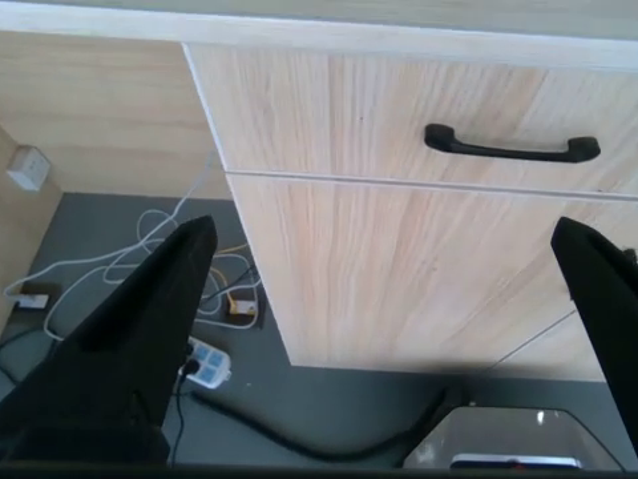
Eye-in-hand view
farther-by the surface at (99, 284) vs the surface at (274, 257) (millimetres): 602
deeper of the surface at (338, 390) and the surface at (628, 401): surface at (338, 390)
depth to the surface at (452, 405) (millimetres): 976
